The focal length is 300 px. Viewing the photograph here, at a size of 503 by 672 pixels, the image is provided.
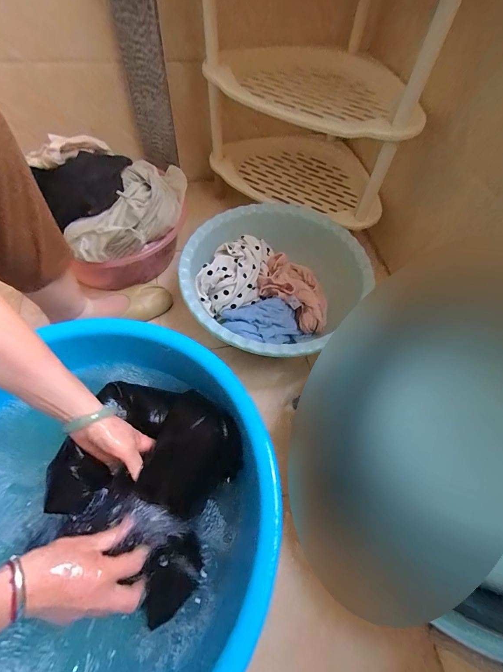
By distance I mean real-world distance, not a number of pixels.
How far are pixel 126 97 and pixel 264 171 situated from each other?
377mm

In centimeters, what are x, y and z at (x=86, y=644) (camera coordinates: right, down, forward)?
(-19.3, 35.9, 35.4)

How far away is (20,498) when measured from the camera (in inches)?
16.39

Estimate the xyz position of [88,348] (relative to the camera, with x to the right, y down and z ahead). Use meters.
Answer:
(-0.262, 0.019, 0.489)

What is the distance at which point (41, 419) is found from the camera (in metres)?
0.48

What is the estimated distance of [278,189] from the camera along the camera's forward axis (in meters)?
0.82

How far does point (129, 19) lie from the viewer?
593mm

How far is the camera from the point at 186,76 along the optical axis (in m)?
0.71

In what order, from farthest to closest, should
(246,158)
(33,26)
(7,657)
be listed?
1. (246,158)
2. (33,26)
3. (7,657)

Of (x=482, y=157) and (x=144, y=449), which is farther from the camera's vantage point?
(x=482, y=157)

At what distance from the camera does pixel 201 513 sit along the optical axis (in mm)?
429

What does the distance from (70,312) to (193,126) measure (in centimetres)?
60.9

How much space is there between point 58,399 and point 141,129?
725 mm

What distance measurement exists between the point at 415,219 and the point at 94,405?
0.91 meters

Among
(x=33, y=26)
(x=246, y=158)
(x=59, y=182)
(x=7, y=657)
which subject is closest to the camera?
(x=7, y=657)

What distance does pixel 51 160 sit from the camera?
0.55 metres

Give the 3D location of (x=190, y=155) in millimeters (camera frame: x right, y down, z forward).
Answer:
(-176, -523, 884)

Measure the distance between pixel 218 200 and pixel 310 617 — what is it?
98.9 centimetres

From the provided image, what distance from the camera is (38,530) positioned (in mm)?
397

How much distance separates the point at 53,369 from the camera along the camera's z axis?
13.63 inches

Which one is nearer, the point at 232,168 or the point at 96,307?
the point at 96,307

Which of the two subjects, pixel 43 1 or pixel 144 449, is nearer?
pixel 144 449

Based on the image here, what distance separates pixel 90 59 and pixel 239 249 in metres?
0.53
